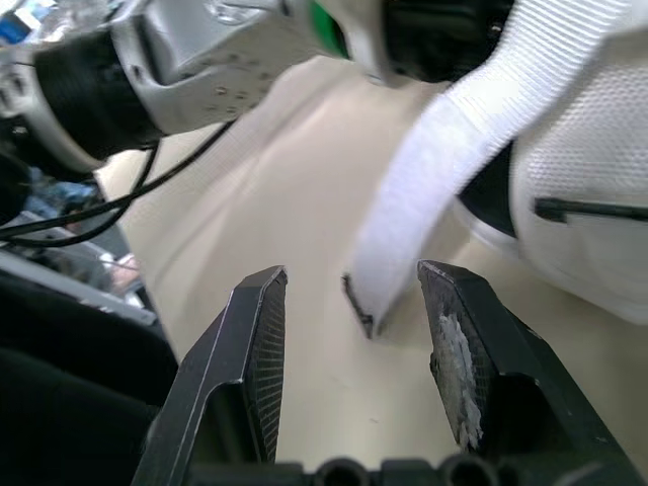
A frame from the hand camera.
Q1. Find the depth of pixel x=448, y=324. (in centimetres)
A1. 8.6 cm.

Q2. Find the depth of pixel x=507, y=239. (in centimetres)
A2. 12.7 cm.

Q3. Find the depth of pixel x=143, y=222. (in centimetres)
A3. 29.0 cm.

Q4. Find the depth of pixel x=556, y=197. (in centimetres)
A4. 8.4 cm.

